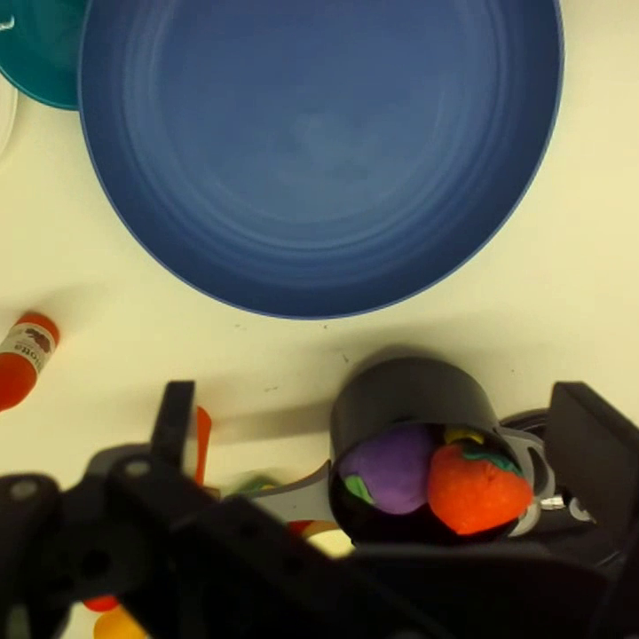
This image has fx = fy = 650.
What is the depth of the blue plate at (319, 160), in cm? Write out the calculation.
Actual span ≈ 24.6 cm
Edge pixels: (90, 160), (541, 160)
Span in pixels = 541 - 90 = 451 px
Distance from the camera = focal length · actual span / span in pixels = 650 · 24.6 / 451 = 35.5 cm
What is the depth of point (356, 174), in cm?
38.9
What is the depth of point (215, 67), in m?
0.368
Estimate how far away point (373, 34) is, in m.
0.354
